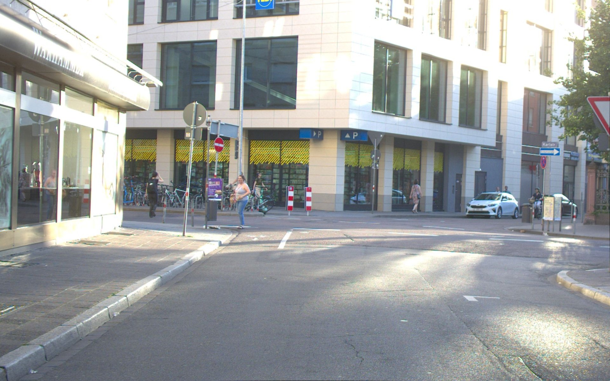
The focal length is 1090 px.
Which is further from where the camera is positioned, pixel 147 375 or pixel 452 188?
pixel 452 188

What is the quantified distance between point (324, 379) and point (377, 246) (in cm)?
1658

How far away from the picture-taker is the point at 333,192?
51099 mm

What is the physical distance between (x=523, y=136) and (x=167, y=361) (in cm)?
6205

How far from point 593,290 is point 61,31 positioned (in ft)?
34.2

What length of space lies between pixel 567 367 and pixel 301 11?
43.3m

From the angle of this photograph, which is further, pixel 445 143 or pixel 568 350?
pixel 445 143

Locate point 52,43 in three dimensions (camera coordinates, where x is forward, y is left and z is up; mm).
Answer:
(17084, 3925, 2236)

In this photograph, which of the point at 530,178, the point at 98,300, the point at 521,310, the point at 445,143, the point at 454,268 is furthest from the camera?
the point at 530,178

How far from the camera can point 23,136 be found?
1760 centimetres

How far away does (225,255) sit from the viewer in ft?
70.5

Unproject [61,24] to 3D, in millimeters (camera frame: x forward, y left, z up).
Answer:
(19878, 4412, 2943)

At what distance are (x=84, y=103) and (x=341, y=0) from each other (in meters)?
27.2

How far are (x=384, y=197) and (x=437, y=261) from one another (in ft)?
96.7

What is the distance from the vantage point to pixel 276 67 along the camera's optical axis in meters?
78.3

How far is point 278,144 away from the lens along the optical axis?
53.3m

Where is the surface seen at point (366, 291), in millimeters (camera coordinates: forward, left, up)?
(14578, -847, -1401)

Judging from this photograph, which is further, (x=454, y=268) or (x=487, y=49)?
(x=487, y=49)

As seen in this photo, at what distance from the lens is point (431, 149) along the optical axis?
2327 inches

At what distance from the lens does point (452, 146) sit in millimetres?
61591

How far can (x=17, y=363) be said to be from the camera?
8258 millimetres

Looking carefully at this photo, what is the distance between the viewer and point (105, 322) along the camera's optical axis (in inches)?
443

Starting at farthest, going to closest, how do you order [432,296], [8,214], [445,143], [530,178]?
[530,178] > [445,143] > [8,214] > [432,296]
